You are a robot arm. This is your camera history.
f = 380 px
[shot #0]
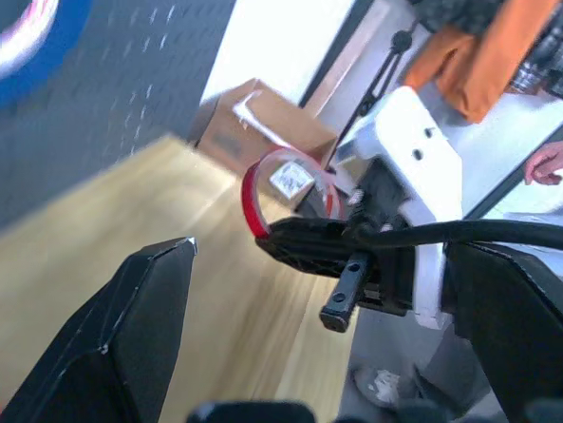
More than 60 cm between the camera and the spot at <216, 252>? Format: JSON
{"result": false}
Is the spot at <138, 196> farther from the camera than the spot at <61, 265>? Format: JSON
{"result": true}
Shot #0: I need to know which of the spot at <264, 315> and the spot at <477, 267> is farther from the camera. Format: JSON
{"result": "spot at <264, 315>"}
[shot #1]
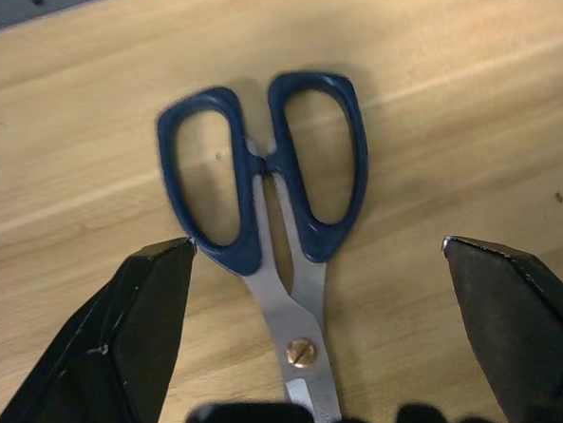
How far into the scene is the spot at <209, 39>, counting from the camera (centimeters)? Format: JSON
{"result_cm": 17.4}
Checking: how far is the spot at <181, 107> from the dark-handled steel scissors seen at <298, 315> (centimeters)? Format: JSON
{"result_cm": 9.8}
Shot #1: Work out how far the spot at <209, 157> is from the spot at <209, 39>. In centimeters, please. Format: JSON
{"result_cm": 5.8}
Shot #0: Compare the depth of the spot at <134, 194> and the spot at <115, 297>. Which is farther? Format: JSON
{"result": "spot at <134, 194>"}
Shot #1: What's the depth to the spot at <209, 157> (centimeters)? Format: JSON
{"result_cm": 15.9}
